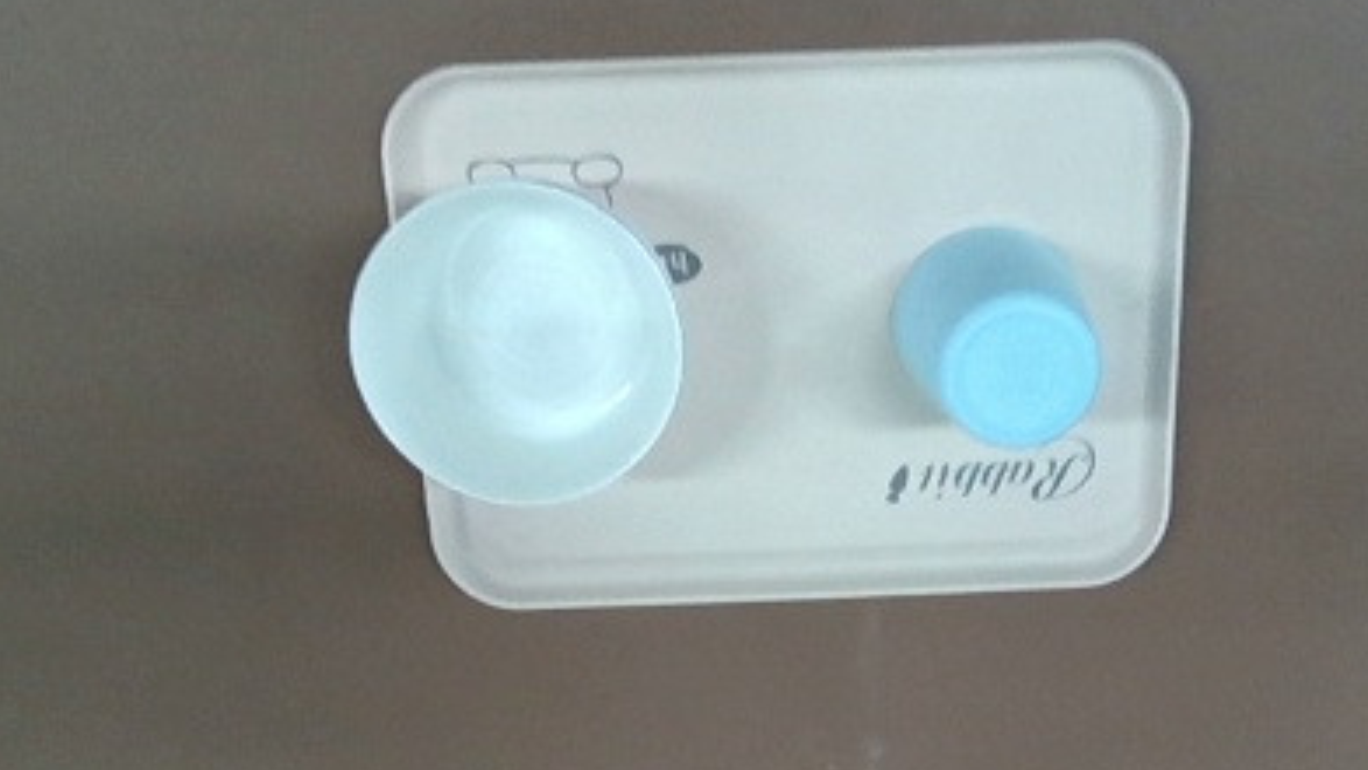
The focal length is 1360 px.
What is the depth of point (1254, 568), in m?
0.580
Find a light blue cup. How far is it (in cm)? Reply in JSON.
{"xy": [995, 334], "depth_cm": 45.3}
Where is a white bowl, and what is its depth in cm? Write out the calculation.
Location: (512, 306)
Edge pixels: (351, 343), (680, 343)
Span in pixels = 680 − 351 = 329 px
Real span ≈ 11.7 cm
Distance = focal length × real span ÷ span in pixels = 1360 × 11.7 ÷ 329 = 48.4 cm
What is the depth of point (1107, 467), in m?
0.563
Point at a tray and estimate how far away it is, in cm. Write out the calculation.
Location: (785, 176)
Edge pixels: (782, 57), (802, 596)
Span in pixels = √((802 − 782)² + (596 − 57)²) = 539 px
Real span ≈ 22.0 cm
Distance = focal length × real span ÷ span in pixels = 1360 × 22.0 ÷ 539 = 55.5 cm
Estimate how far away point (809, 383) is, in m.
0.550
